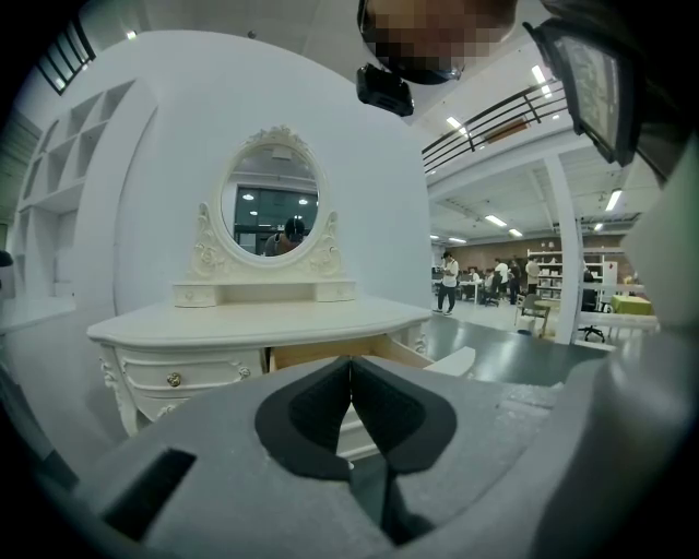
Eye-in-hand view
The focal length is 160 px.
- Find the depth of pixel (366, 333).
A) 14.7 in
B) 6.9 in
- A)
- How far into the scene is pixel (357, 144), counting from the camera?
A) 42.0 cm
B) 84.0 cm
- B)
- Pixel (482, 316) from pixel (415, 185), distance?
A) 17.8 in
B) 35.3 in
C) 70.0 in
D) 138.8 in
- D)
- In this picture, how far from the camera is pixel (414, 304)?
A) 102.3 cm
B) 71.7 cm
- A)
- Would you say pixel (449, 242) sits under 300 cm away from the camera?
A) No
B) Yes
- A)
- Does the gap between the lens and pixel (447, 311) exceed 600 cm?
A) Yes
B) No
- B)
